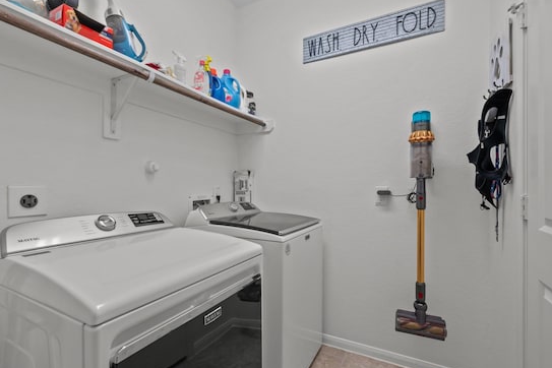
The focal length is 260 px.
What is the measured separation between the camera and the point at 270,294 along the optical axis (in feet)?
4.56

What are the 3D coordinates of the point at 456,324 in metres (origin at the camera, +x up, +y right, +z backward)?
(-0.89, 1.14, -1.68)

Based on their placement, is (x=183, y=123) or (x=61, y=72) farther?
(x=183, y=123)

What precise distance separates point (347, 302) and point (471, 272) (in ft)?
2.68

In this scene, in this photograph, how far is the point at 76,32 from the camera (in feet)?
3.30

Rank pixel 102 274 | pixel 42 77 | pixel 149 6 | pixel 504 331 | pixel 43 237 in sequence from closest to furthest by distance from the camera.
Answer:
pixel 102 274 → pixel 43 237 → pixel 42 77 → pixel 504 331 → pixel 149 6

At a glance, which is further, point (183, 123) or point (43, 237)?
point (183, 123)

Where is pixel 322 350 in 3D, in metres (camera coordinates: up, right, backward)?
(-1.25, 0.35, -1.96)

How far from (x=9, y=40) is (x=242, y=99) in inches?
51.9

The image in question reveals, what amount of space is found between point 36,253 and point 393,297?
1961mm

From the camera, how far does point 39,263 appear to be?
27.8 inches

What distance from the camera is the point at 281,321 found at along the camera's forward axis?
1363 millimetres

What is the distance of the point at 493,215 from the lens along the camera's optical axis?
152cm

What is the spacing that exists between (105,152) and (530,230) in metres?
1.90

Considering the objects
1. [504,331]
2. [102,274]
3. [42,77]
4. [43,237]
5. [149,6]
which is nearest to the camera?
[102,274]

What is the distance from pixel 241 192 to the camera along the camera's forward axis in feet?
7.60

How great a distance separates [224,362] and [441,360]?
1536mm

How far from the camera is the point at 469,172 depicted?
165cm

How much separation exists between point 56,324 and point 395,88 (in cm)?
209

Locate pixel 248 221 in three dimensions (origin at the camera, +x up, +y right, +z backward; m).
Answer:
(-0.23, -0.17, -1.62)

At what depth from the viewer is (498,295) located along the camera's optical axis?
4.80ft

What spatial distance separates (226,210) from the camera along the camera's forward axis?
6.04 ft

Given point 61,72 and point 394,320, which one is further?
point 394,320
